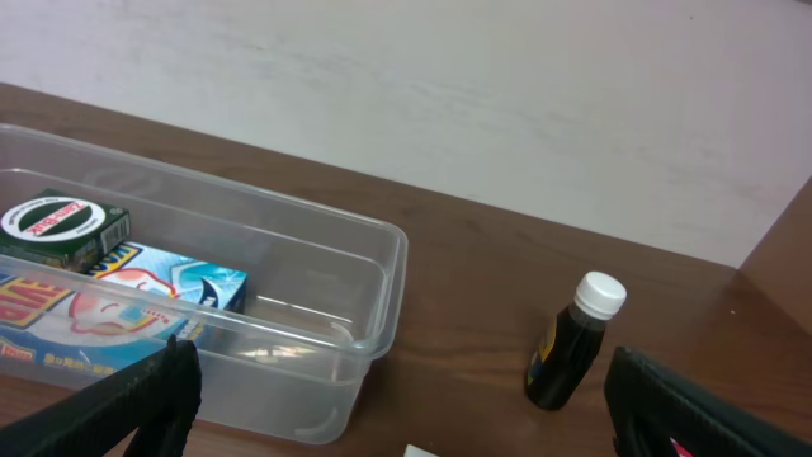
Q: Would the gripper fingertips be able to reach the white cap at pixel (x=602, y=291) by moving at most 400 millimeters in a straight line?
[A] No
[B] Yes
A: B
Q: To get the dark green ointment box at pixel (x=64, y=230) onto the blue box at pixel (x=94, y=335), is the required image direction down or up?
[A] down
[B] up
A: A
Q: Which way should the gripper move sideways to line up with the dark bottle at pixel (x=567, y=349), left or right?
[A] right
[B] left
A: A
